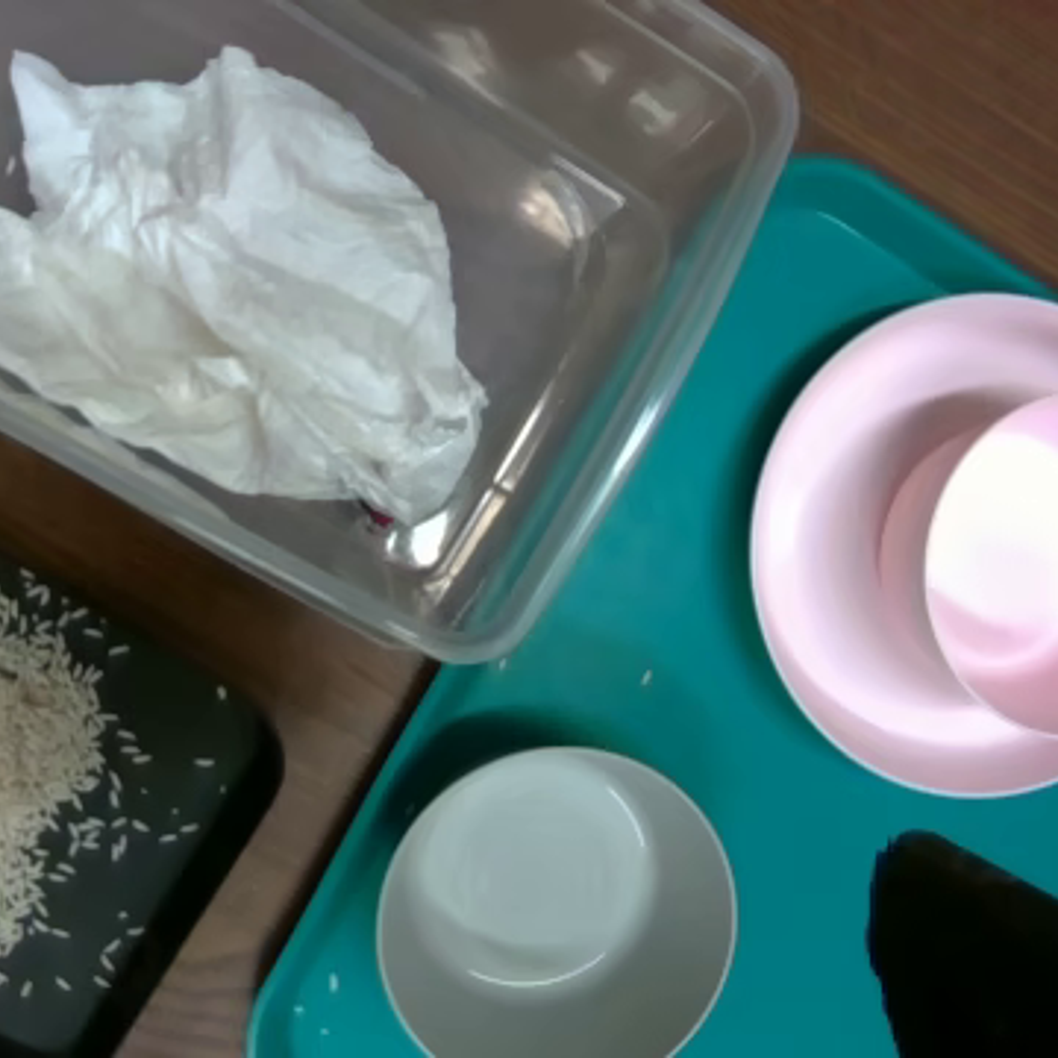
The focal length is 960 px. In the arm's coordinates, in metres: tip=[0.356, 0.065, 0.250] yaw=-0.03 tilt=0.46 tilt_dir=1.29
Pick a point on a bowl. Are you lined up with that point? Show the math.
Bowl: at (556, 900)
Going straight down, the gripper lands at: (331, 613)
Gap right in the picture ~ 0.085 m
Gap up in the picture ~ -0.107 m
Picture right, in the arm's axes = (cos(yaw), sin(yaw)) = (cos(-0.03), sin(-0.03)) = (1.000, -0.030)
Picture up, in the arm's axes = (-sin(yaw), cos(yaw)) = (0.030, 1.000)
Move = gap right * picture right + gap up * picture up = 0.085 * (1.000, -0.030) + (-0.107) * (0.030, 1.000) = (0.082, -0.110) m
Goal = tip + move = (0.356, 0.065) + (0.082, -0.110) = (0.438, -0.045) m
Length of the move = sqrt(0.082**2 + (-0.110)**2) = 0.137 m
Lined up (within 0.02 m)? 0.137 >= 0.02, so no
